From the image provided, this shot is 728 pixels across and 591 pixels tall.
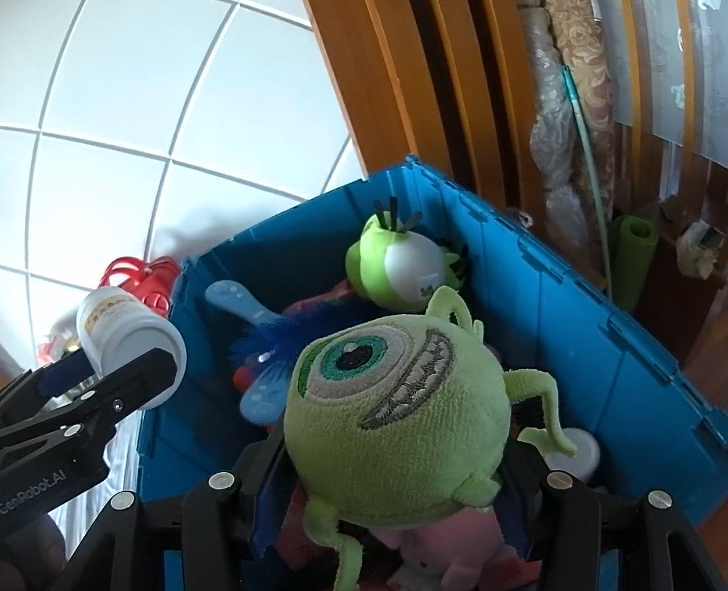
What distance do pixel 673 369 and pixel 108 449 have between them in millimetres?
1079

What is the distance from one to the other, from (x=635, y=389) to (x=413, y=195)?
446 millimetres

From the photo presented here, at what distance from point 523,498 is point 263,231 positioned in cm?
54.7

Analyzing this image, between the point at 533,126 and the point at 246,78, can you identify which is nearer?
the point at 246,78

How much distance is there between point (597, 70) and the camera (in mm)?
714

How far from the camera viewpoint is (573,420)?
0.918ft

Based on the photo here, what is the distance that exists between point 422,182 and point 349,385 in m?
0.466

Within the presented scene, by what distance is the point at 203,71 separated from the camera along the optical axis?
0.673m

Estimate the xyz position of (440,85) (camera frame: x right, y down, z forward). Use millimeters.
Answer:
(174, -508, 739)

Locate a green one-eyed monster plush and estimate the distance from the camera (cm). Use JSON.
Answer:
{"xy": [399, 420], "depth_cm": 7.4}

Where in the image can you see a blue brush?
(259, 315)

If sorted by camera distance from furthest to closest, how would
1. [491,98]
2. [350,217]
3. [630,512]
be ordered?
[491,98] > [350,217] > [630,512]

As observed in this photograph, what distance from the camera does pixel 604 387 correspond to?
224 mm

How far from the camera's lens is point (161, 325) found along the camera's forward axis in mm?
142

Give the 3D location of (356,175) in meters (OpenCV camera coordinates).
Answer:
(-0.025, -0.330, 0.947)

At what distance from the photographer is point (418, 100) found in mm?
723

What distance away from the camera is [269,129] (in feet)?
2.652

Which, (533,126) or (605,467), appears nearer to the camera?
(605,467)

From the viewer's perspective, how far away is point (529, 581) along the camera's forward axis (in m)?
0.204
